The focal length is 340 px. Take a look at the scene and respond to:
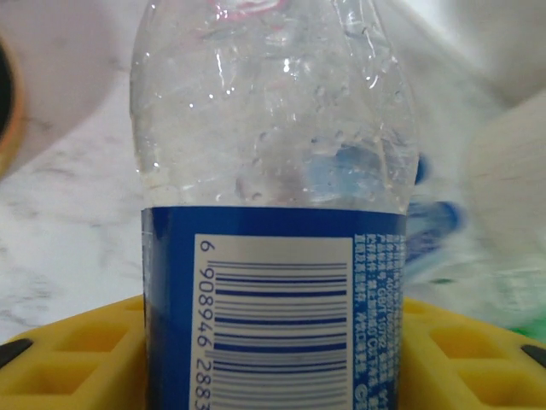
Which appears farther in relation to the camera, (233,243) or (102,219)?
(102,219)

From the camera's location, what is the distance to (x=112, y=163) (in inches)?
8.43

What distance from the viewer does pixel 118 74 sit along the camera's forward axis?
0.234 metres

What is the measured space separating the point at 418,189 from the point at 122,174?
0.280 metres

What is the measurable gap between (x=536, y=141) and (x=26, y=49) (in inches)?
16.79

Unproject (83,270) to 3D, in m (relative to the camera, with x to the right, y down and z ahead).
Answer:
(-0.108, 0.038, 0.189)

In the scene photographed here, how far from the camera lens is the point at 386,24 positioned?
413 mm

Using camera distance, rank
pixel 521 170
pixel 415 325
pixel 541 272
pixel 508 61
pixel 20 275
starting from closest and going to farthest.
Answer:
pixel 415 325, pixel 20 275, pixel 541 272, pixel 521 170, pixel 508 61

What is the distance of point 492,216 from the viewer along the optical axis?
35.4cm

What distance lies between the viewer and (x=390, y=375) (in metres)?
0.062

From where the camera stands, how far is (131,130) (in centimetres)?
22.4

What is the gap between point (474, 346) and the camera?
71mm

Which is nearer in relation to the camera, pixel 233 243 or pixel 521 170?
pixel 233 243

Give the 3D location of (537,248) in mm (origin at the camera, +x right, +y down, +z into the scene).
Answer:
(263, 44, 328)

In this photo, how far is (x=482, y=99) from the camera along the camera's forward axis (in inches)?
18.46

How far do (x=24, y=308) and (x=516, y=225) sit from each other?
0.412 m

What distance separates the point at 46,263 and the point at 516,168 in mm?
403
